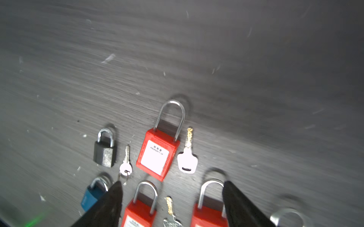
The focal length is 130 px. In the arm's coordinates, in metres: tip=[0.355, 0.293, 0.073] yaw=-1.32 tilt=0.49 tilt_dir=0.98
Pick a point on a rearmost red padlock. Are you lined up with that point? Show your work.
Rearmost red padlock: pixel (156, 157)
Spot straight below the gripper: (190, 153)
Error right in the image ~ -0.037 m
Error up in the image ~ -0.002 m
Image right, in the arm's axes = (cos(yaw), sin(yaw)) = (cos(-1.32), sin(-1.32)) = (0.248, -0.969)
Image up, in the arm's axes = (-sin(yaw), cos(yaw)) = (0.969, 0.248)
Move = error right * image right + error up * image up = -0.037 * (0.248, -0.969) + (-0.002) * (0.969, 0.248) = (-0.011, 0.035) m
Target = tip + move = (0.355, 0.293) + (-0.011, 0.035) = (0.344, 0.328) m
Distance to move = sqrt((-0.011)**2 + 0.035**2) = 0.037 m
Lined up (within 0.02 m)? 0.037 >= 0.02, so no
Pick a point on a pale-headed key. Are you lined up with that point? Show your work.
Pale-headed key: pixel (187, 159)
Spot straight below the gripper: (190, 153)
Error right in the image ~ -0.005 m
Error up in the image ~ -0.007 m
Image right, in the arm's axes = (cos(yaw), sin(yaw)) = (cos(-1.32), sin(-1.32)) = (0.248, -0.969)
Image up, in the arm's axes = (-sin(yaw), cos(yaw)) = (0.969, 0.248)
Move = error right * image right + error up * image up = -0.005 * (0.248, -0.969) + (-0.007) * (0.969, 0.248) = (-0.008, 0.003) m
Target = tip + move = (0.355, 0.293) + (-0.008, 0.003) = (0.347, 0.296) m
Distance to move = sqrt((-0.008)**2 + 0.003**2) = 0.009 m
Lined up (within 0.02 m)? 0.009 < 0.02, so yes
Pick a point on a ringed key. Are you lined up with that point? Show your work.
Ringed key: pixel (126, 165)
Spot straight below the gripper: (190, 153)
Error right in the image ~ -0.092 m
Error up in the image ~ -0.028 m
Image right, in the arm's axes = (cos(yaw), sin(yaw)) = (cos(-1.32), sin(-1.32)) = (0.248, -0.969)
Image up, in the arm's axes = (-sin(yaw), cos(yaw)) = (0.969, 0.248)
Move = error right * image right + error up * image up = -0.092 * (0.248, -0.969) + (-0.028) * (0.969, 0.248) = (-0.050, 0.082) m
Target = tip + move = (0.355, 0.293) + (-0.050, 0.082) = (0.305, 0.375) m
Distance to move = sqrt((-0.050)**2 + 0.082**2) = 0.096 m
Lined up (within 0.02 m)? 0.096 >= 0.02, so no
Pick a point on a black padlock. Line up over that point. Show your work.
Black padlock: pixel (104, 151)
Spot straight below the gripper: (190, 153)
Error right in the image ~ -0.119 m
Error up in the image ~ -0.008 m
Image right, in the arm's axes = (cos(yaw), sin(yaw)) = (cos(-1.32), sin(-1.32)) = (0.248, -0.969)
Image up, in the arm's axes = (-sin(yaw), cos(yaw)) = (0.969, 0.248)
Move = error right * image right + error up * image up = -0.119 * (0.248, -0.969) + (-0.008) * (0.969, 0.248) = (-0.037, 0.113) m
Target = tip + move = (0.355, 0.293) + (-0.037, 0.113) = (0.318, 0.406) m
Distance to move = sqrt((-0.037)**2 + 0.113**2) = 0.119 m
Lined up already (within 0.02 m)? 0.119 >= 0.02, so no
